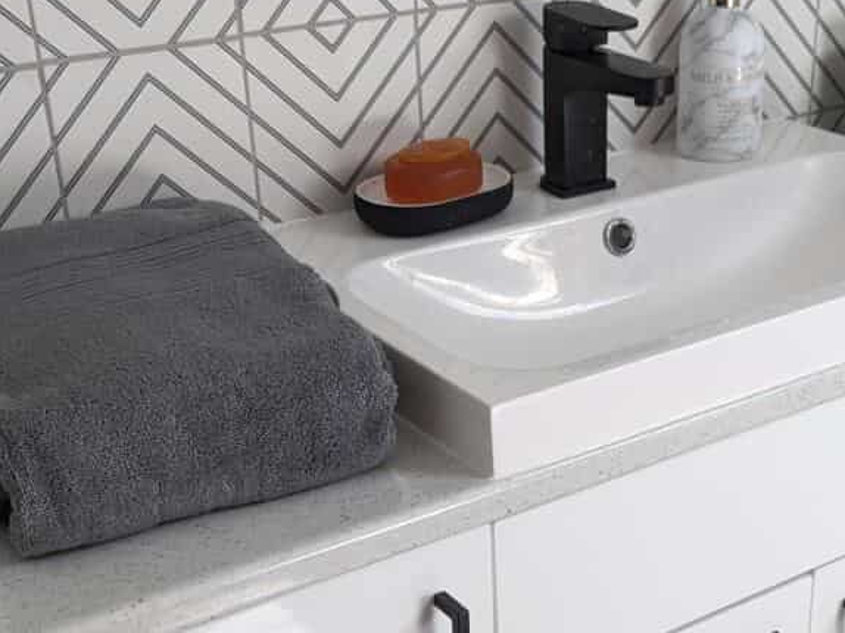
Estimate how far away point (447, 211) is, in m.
1.51
